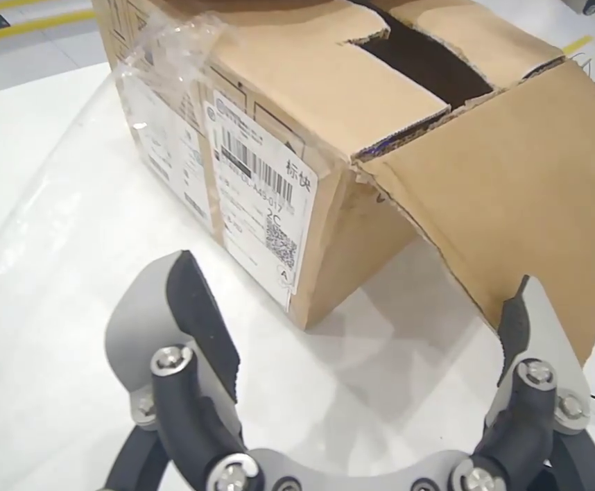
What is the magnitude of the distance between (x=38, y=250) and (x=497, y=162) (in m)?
0.321

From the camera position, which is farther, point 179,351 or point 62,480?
point 62,480

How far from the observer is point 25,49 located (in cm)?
151.4

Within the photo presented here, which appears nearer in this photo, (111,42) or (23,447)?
(23,447)

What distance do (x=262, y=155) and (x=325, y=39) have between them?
0.075 meters

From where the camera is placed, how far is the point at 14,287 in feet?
0.838

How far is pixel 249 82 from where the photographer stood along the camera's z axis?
0.151m

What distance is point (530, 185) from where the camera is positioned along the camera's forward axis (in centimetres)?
15.4

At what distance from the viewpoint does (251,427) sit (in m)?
0.212

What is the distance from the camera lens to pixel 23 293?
0.254 meters

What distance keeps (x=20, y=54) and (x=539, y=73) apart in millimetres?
1945

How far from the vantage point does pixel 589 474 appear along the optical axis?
5.7 cm

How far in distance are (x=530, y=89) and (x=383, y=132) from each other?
5.56 inches

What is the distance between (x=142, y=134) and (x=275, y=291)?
0.567 ft

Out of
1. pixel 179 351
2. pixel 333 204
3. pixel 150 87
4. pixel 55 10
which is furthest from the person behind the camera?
pixel 55 10

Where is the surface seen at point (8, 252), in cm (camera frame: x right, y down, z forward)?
(-21.4, 0.6, 27.1)

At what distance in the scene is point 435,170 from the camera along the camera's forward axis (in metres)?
0.135

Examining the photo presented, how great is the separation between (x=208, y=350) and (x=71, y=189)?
28.3 cm

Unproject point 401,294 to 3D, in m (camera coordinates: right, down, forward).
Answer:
(0.091, 0.043, 0.280)

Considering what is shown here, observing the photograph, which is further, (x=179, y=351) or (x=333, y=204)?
(x=333, y=204)

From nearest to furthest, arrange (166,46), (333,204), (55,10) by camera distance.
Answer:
(333,204), (166,46), (55,10)

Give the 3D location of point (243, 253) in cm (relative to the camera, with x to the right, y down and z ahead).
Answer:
(-3.9, 0.6, 25.5)

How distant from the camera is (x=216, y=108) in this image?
18.0 centimetres
